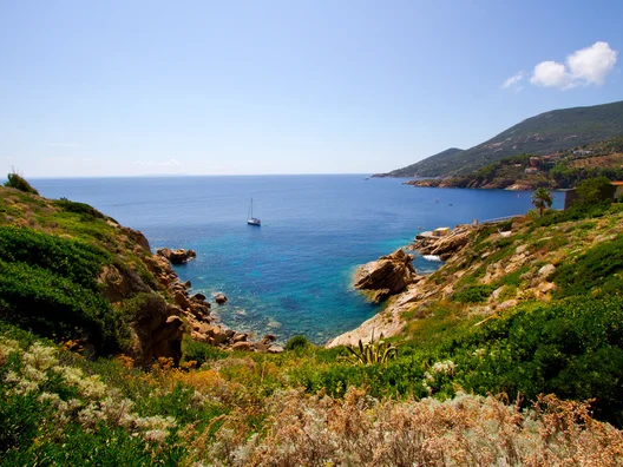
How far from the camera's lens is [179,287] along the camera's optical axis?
1346 inches

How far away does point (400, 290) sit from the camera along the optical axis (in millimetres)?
36515

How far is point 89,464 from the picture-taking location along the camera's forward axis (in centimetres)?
363

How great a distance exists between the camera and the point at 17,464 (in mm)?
3471

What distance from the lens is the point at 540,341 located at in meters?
6.95

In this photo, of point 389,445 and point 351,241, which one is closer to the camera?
point 389,445

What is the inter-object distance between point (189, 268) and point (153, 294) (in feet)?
107

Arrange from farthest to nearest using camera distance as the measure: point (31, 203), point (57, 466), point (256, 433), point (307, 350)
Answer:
point (31, 203) → point (307, 350) → point (256, 433) → point (57, 466)

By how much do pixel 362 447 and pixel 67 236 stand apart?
63.2 ft

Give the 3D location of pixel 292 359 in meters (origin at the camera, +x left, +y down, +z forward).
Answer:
(0.81, 5.27, 13.80)

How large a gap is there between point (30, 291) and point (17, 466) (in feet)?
29.5

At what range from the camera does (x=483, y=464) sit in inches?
135

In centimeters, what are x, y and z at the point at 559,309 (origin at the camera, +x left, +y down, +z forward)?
(-652, 201, 863)

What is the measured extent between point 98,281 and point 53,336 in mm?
4732

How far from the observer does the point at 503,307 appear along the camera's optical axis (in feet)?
47.7

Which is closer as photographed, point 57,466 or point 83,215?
point 57,466

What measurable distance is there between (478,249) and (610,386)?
82.8 ft

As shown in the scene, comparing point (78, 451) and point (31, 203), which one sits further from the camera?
point (31, 203)

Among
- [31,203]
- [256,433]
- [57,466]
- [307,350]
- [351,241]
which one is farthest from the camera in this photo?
[351,241]

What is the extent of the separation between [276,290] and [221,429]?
1380 inches

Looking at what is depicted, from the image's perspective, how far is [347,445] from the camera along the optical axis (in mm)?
3945

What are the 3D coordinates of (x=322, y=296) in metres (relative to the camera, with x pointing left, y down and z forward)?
(-1.27, 7.15, 37.20)

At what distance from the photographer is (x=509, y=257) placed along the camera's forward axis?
21.8 metres
